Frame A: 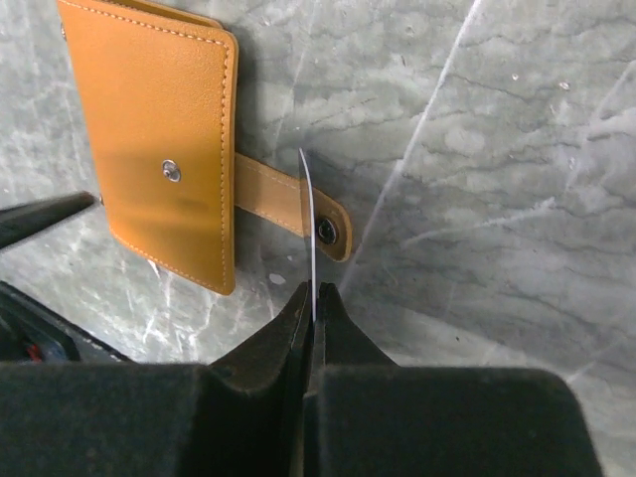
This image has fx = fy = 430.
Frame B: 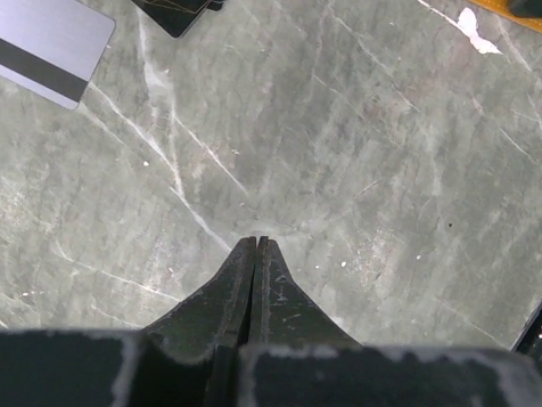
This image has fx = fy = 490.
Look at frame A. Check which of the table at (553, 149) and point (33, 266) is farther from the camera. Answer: Point (33, 266) is the more distant one.
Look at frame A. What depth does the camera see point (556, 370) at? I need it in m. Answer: Close to 0.126 m.
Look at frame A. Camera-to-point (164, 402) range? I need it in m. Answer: Maybe 0.032 m.
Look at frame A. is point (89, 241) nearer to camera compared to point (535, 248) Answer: No.
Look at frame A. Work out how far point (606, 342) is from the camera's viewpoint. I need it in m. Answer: Maybe 0.113 m.
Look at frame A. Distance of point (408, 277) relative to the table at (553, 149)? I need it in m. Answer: Roughly 0.060 m.
